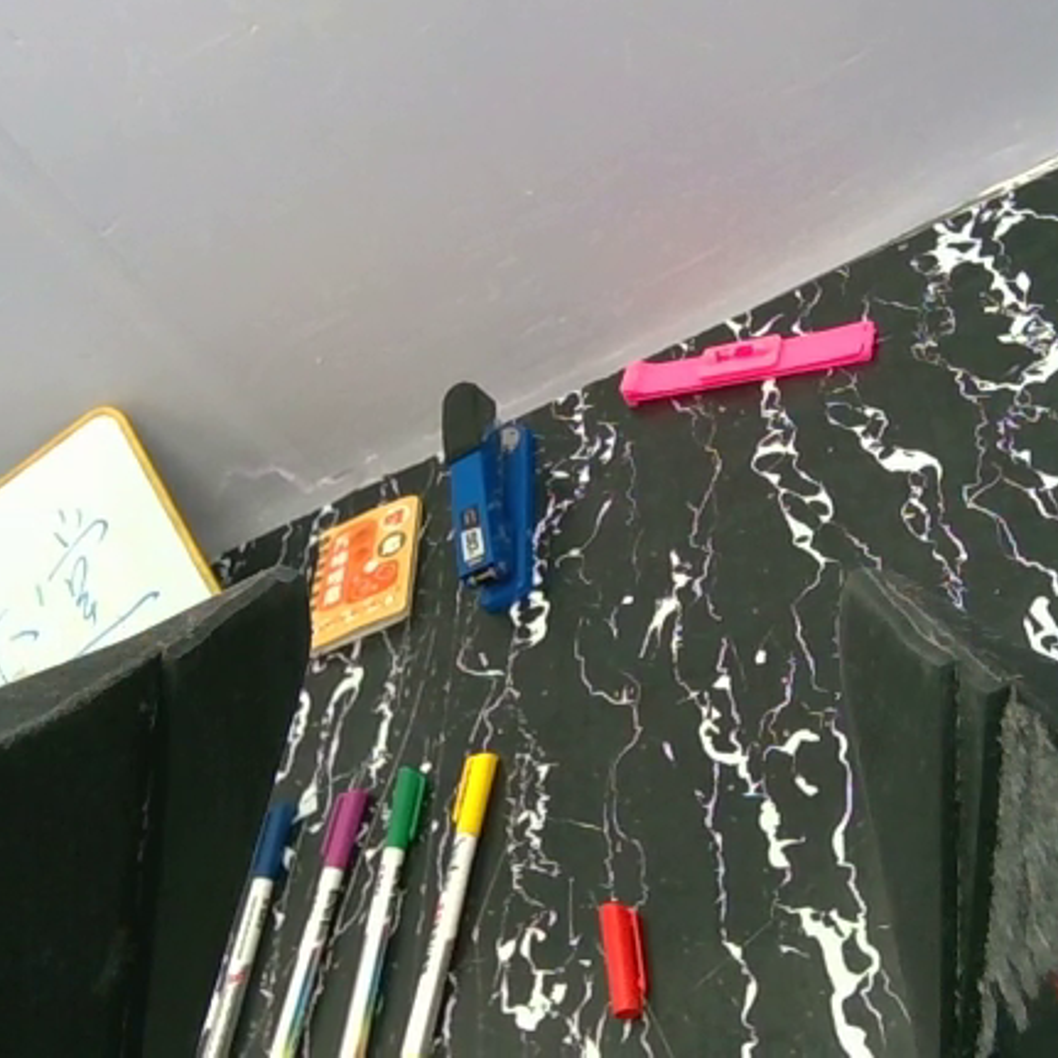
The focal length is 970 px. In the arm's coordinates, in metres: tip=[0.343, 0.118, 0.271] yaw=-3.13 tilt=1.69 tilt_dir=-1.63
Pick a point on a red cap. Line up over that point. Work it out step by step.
Red cap: pixel (624, 956)
Where the gripper would land: (1000, 1041)
Gap right in the picture ≈ -0.126 m
Gap up in the picture ≈ 0.048 m
Picture right, in the arm's axes = (cos(yaw), sin(yaw)) = (cos(-3.13), sin(-3.13)) = (-1.000, -0.012)
Picture up, in the arm's axes = (-sin(yaw), cos(yaw)) = (0.012, -1.000)
Move = gap right × picture right + gap up × picture up = -0.126 × (-1.000, -0.012) + 0.048 × (0.012, -1.000) = (0.127, -0.046) m
Goal = tip + move = (0.343, 0.118) + (0.127, -0.046) = (0.470, 0.072) m
Distance to move = √(0.127² + (-0.046)²) = 0.135 m
Lined up to begin with (within 0.02 m)? 0.135 ≥ 0.02, so no
